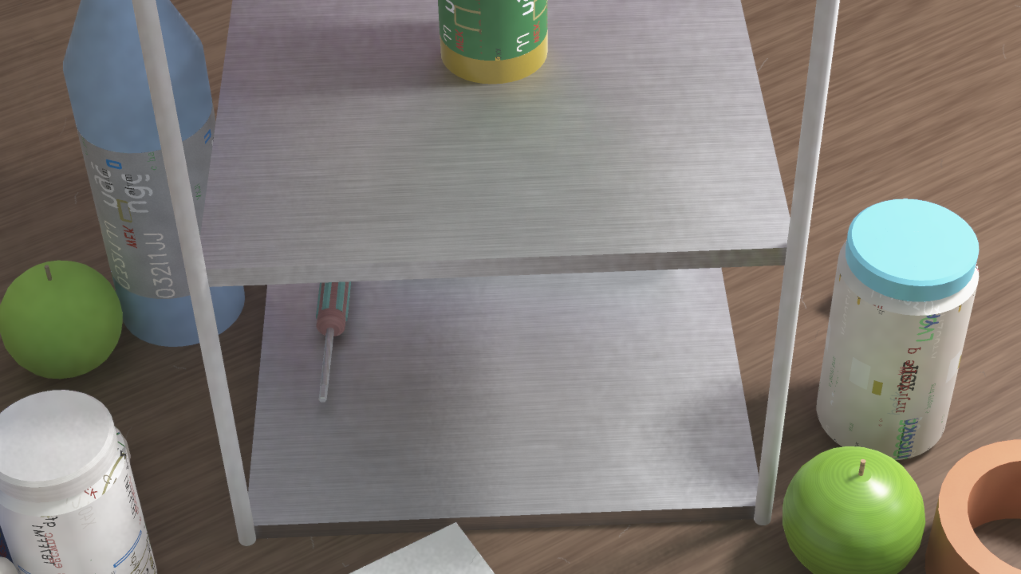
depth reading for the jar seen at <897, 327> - 91.0 cm
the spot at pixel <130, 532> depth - 87.9 cm
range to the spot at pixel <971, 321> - 106.6 cm
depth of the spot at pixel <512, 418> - 100.1 cm
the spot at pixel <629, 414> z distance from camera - 100.1 cm
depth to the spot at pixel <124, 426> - 101.7 cm
